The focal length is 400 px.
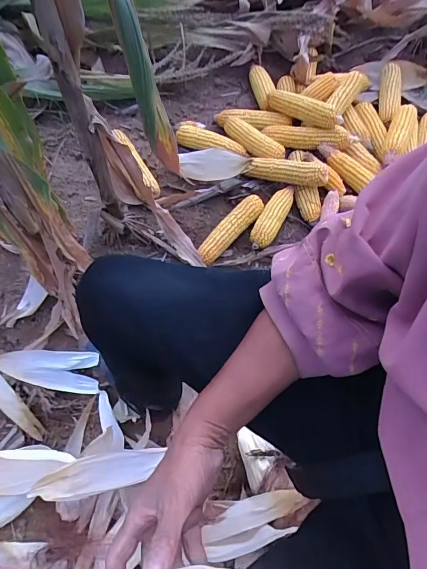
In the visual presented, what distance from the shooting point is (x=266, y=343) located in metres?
0.37

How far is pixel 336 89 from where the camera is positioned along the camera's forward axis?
104.8cm

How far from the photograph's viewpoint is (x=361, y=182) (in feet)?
3.24

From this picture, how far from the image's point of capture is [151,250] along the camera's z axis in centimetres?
93.9

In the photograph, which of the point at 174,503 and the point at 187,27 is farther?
the point at 187,27

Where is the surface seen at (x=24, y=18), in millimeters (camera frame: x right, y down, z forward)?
(-517, -729, 1092)

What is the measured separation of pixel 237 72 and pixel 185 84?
154 mm

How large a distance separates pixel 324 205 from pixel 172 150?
0.54 m

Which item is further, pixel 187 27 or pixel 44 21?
pixel 187 27

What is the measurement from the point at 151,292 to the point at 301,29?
1.05m

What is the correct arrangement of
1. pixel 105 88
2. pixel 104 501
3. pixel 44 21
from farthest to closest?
1. pixel 105 88
2. pixel 104 501
3. pixel 44 21

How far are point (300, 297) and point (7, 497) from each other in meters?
0.67

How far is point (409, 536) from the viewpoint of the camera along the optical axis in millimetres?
262

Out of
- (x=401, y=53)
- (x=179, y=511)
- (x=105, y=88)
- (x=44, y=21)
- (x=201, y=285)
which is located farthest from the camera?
(x=401, y=53)

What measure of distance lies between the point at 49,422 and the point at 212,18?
3.804 feet

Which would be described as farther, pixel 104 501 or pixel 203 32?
pixel 203 32

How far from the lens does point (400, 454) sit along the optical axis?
0.935 feet

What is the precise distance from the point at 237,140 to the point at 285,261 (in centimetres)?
73.2

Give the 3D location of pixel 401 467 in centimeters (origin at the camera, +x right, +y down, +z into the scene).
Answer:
(13.2, 12.9, 28.1)

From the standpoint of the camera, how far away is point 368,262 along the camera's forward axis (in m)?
0.30

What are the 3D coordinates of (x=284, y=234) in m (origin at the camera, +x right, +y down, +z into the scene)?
(0.171, -0.120, 0.954)

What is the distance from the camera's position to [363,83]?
1.10 metres

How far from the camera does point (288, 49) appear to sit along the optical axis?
3.779 feet
